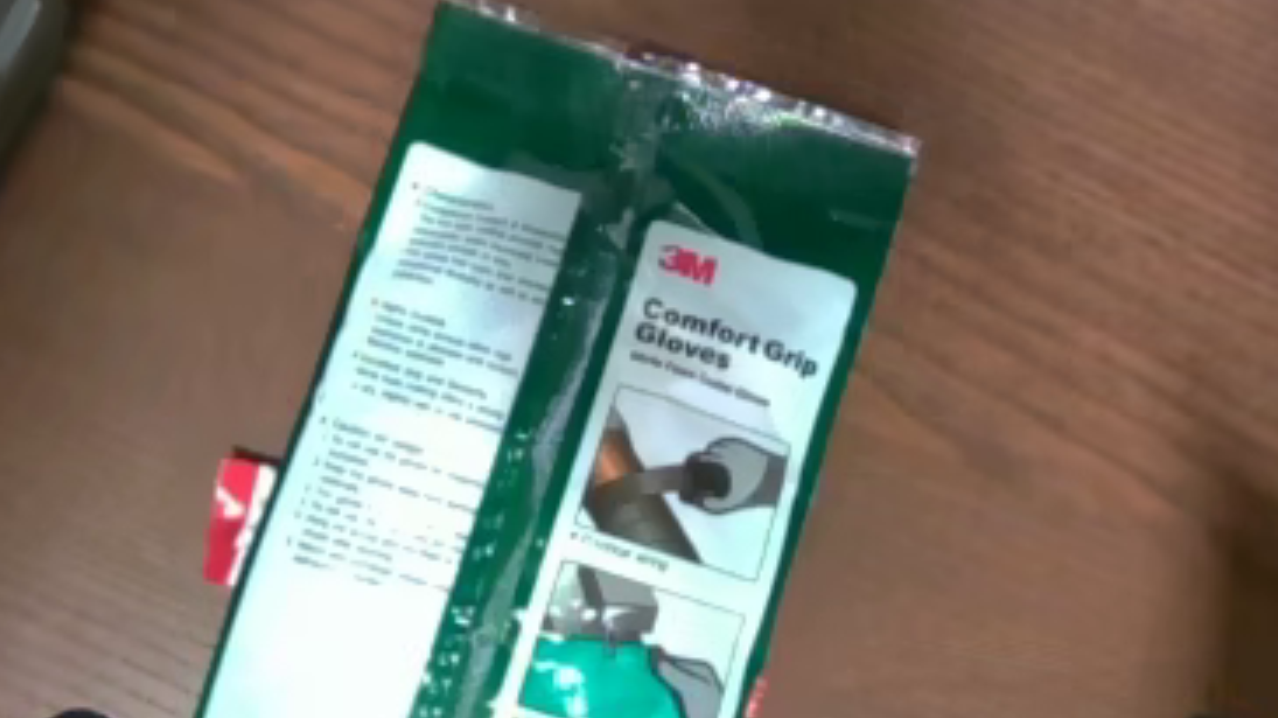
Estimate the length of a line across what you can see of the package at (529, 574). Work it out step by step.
Actual size ≈ 13.2 cm
Edges: (279, 491), (760, 652)
Apparent size = sqrt((760 - 279)^2 + (652 - 491)^2) = 507 px
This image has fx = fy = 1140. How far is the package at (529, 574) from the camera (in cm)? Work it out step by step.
Distance from the camera = focal length * actual size / apparent size = 1140 * 13.2 / 507 = 29.7 cm
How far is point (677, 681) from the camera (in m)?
0.294
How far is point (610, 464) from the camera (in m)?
0.298
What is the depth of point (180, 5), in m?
0.325
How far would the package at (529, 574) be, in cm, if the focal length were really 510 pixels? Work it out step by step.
Distance from the camera = focal length * actual size / apparent size = 510 * 13.2 / 507 = 13.3 cm
